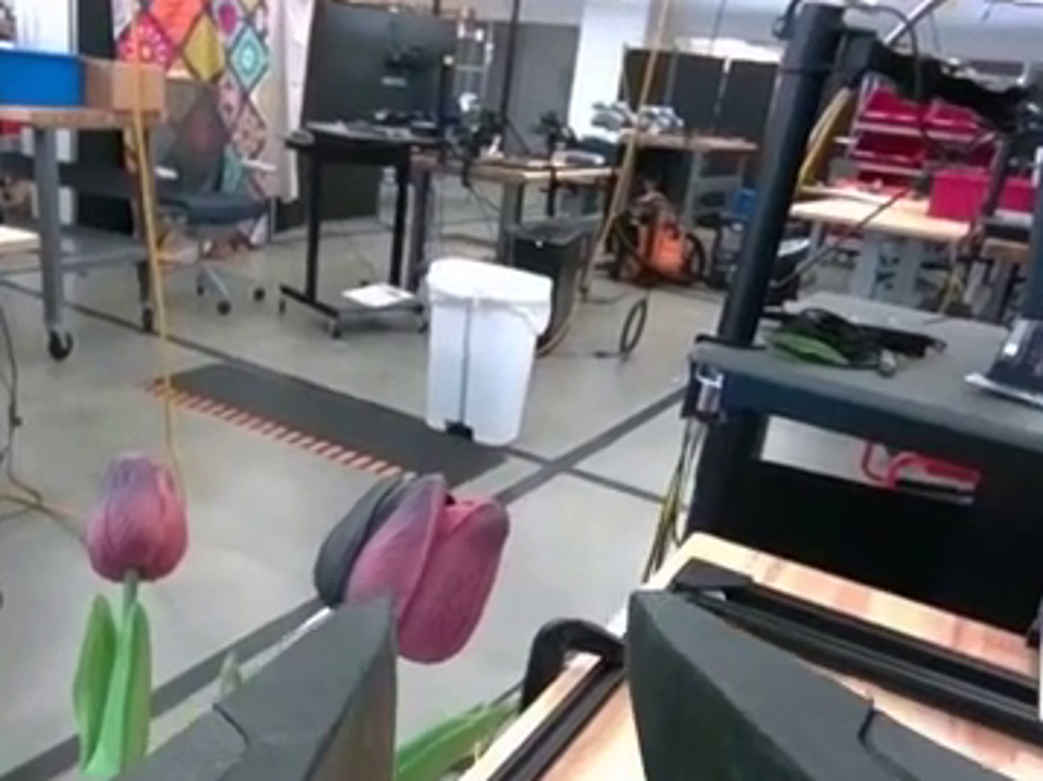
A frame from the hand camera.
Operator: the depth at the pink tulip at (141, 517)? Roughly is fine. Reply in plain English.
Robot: I'd estimate 311 mm.
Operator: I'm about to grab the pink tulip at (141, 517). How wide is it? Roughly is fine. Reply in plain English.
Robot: Around 30 mm across.
